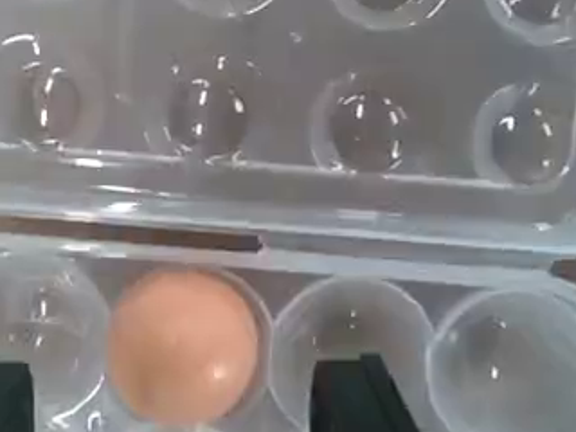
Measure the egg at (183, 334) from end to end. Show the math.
Actual size ≈ 4.1 cm
Opposite edges: (183, 270), (183, 425)
Size in the image = 425 - 270 = 155 px
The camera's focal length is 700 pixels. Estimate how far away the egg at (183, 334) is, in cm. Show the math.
Distance = focal length * actual size / size in the image = 700 * 4.1 / 155 = 18.5 cm
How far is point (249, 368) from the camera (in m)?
0.189
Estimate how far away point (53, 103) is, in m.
0.201
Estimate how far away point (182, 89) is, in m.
0.201
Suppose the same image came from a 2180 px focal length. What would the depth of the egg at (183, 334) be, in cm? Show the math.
Distance = focal length * actual size / size in the image = 2180 * 4.1 / 155 = 57.7 cm
